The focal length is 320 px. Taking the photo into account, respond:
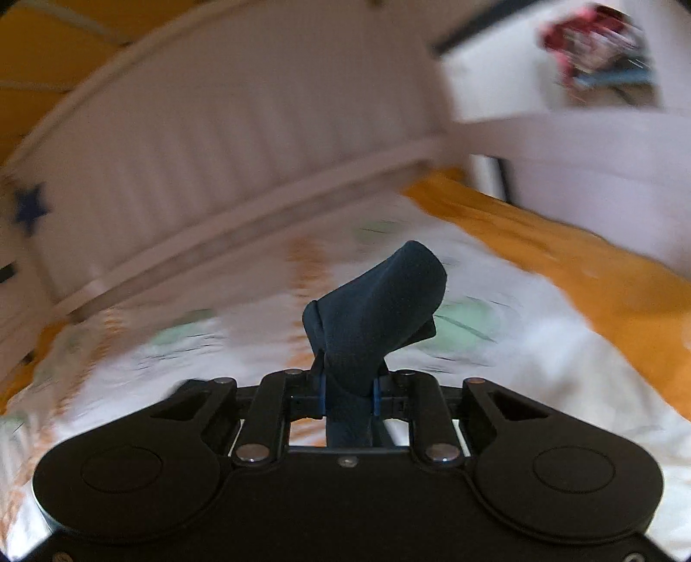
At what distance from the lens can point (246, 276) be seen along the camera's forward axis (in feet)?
3.248

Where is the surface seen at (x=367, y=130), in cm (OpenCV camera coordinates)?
(6.3, -53.8, 105.2)

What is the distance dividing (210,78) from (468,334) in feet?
3.794

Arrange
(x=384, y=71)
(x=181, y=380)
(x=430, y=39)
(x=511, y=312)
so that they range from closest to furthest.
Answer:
(x=511, y=312) < (x=181, y=380) < (x=430, y=39) < (x=384, y=71)

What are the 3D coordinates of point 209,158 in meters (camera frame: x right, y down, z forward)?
(-0.506, -0.449, 1.023)

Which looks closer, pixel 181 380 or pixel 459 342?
pixel 459 342

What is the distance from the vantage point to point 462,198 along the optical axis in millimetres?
845

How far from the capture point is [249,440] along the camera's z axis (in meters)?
0.060

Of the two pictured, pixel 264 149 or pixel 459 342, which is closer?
pixel 459 342

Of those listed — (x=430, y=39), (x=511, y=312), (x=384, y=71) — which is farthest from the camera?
(x=384, y=71)

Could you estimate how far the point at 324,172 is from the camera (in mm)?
1059

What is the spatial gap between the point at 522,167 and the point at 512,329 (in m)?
0.498

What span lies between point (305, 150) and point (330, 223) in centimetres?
27.8

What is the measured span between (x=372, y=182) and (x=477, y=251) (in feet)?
1.999

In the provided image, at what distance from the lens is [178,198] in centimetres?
105.8

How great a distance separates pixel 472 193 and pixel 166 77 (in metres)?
1.161

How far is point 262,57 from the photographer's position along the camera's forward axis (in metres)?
0.910

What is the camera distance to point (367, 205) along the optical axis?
1.080 m

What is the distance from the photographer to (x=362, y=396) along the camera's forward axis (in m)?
0.116

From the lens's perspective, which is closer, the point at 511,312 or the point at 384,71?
the point at 511,312

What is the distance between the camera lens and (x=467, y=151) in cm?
93.4

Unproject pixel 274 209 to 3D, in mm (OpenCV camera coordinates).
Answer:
(-265, -255, 1086)

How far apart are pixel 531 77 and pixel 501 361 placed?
47.25 inches
